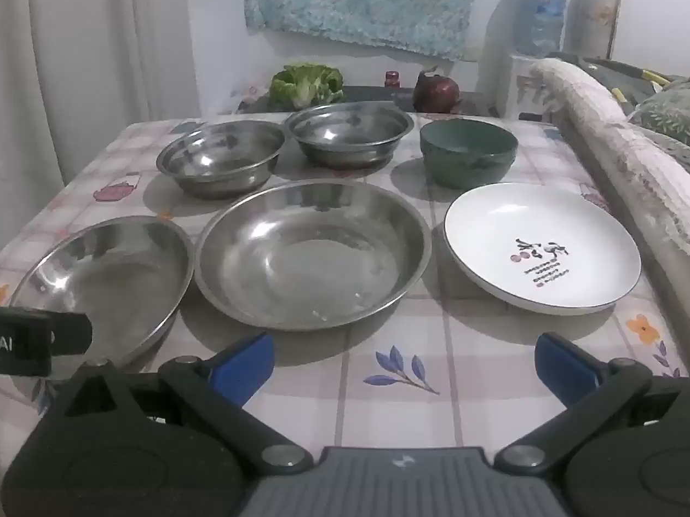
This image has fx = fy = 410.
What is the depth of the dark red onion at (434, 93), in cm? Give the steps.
Real size ≈ 9.2 cm
Opposite edges: (413, 90), (458, 97)
Size in the image = √((458 − 413)² + (97 − 90)²) = 46 px
Depth = focal length × real size / size in the image = 410 × 9.2 / 46 = 82.0 cm
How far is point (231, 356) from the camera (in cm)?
9.6
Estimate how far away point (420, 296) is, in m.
0.329
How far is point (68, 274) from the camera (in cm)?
29.8
